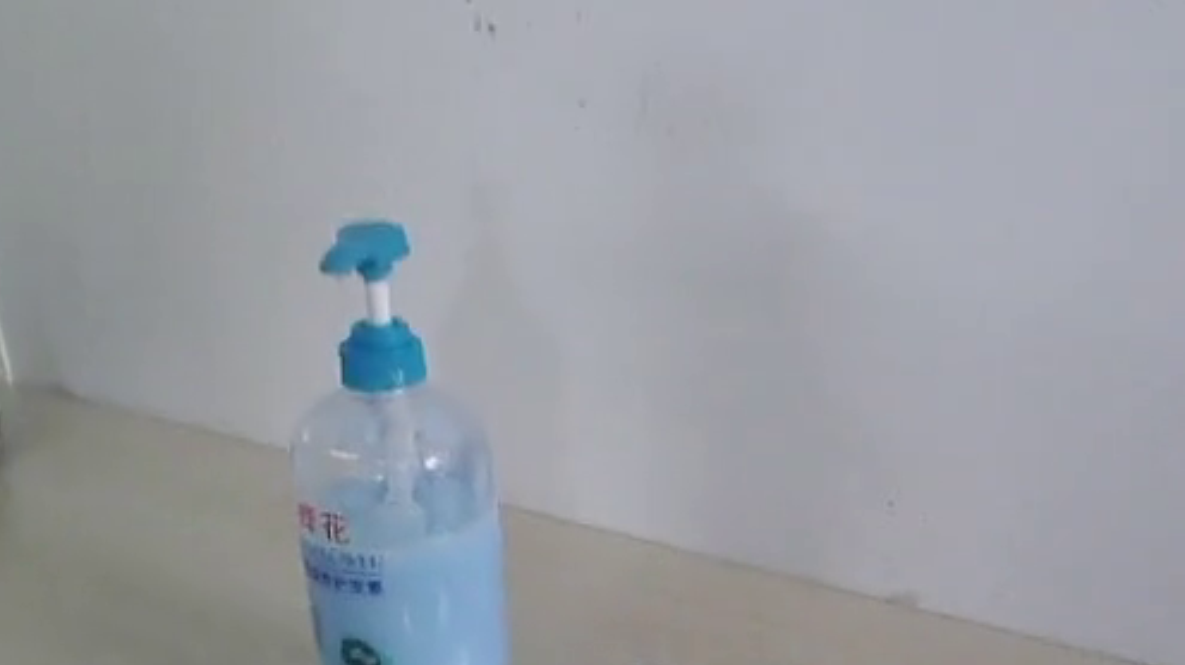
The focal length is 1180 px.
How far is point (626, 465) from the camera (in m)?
0.778
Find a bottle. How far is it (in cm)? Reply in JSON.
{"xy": [393, 465], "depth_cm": 50.2}
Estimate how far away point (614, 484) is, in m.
0.789
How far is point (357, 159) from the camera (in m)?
0.775
